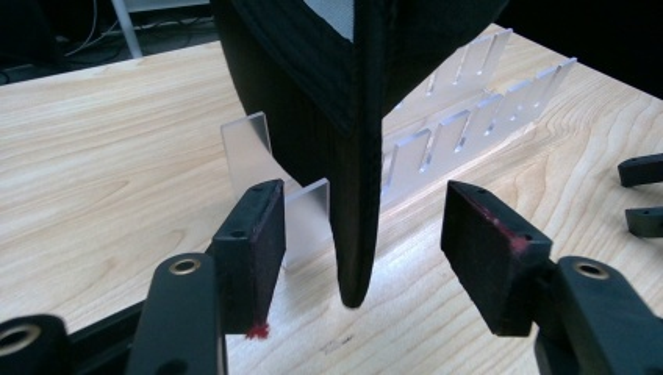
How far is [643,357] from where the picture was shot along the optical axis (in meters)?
0.050

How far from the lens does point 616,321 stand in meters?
0.056

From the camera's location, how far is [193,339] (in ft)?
0.172

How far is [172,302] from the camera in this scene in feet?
0.197

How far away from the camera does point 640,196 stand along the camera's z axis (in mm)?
363

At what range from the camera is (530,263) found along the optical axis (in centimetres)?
7.3
